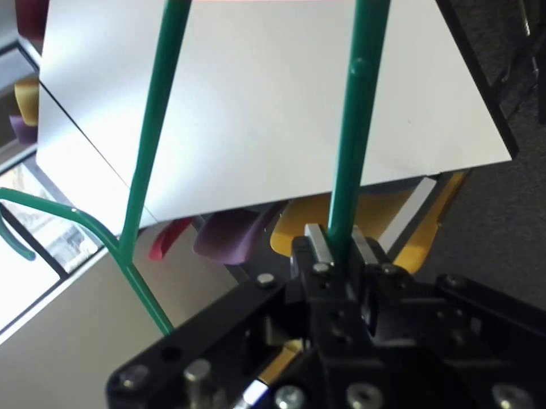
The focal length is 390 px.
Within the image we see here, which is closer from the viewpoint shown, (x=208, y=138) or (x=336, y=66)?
(x=336, y=66)

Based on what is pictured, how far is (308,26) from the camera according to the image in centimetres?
57.5

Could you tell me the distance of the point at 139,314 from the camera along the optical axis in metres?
3.35

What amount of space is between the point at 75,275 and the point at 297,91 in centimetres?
312.6

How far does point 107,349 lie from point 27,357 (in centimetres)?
57.5

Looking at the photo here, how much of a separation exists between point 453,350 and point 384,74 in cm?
52.2

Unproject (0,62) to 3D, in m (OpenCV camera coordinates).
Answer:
(-2.174, -1.135, 3.018)

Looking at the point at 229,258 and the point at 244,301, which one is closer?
the point at 244,301

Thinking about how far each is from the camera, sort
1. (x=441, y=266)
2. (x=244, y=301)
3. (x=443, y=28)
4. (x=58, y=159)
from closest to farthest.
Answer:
(x=244, y=301), (x=443, y=28), (x=441, y=266), (x=58, y=159)

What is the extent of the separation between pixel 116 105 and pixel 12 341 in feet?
8.49

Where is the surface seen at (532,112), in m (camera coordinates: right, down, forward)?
(0.776, -0.278, 1.204)

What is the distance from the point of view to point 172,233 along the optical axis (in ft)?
6.77

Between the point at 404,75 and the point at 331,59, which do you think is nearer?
the point at 404,75

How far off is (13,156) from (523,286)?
11.297 feet

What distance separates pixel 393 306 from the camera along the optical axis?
10.7 cm

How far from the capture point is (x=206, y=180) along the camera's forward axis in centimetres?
113.9

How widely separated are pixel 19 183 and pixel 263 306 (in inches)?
145.57

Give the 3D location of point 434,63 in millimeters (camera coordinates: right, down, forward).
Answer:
(201, -177, 497)

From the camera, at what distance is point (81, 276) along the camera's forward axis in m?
3.16

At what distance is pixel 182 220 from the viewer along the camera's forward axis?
2085 millimetres

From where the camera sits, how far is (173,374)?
3.34 inches

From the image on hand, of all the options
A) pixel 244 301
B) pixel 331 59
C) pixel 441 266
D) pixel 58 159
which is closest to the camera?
pixel 244 301

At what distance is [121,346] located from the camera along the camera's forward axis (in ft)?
10.65
